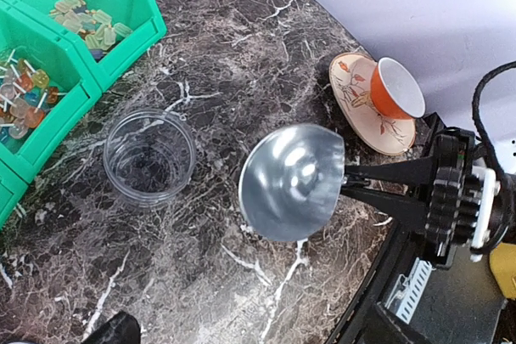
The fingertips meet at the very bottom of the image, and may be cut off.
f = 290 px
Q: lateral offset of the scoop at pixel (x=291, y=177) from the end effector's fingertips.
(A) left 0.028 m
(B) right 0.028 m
B
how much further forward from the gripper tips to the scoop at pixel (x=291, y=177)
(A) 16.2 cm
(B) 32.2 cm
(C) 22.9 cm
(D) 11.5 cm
D
